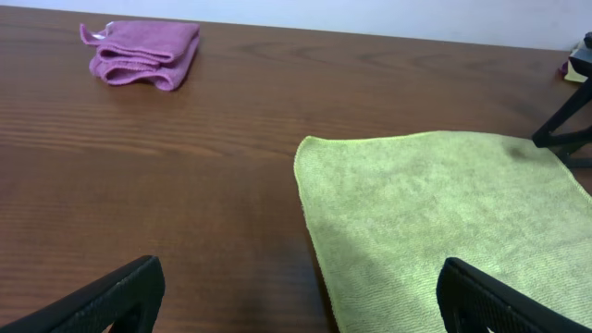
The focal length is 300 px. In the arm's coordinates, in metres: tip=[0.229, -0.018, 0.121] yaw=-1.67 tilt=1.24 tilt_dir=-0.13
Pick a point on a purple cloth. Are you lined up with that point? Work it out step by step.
Purple cloth: at (146, 49)
Spot straight below the gripper: below the image
Gap right in the image ≈ -0.179 m
Gap up in the image ≈ 0.316 m
Image right, in the arm's axes = (cos(yaw), sin(yaw)) = (cos(-1.67), sin(-1.67)) = (-0.099, -0.995)
Image up, in the arm's axes = (-sin(yaw), cos(yaw)) = (0.995, -0.099)
Move = gap right × image right + gap up × image up = -0.179 × (-0.099, -0.995) + 0.316 × (0.995, -0.099) = (0.332, 0.147) m
Target = tip + move = (0.229, -0.018) + (0.332, 0.147) = (0.561, 0.129) m
Length of the move = √(0.332² + 0.147²) = 0.363 m
Lined up (within 0.02 m)? 0.363 ≥ 0.02, so no
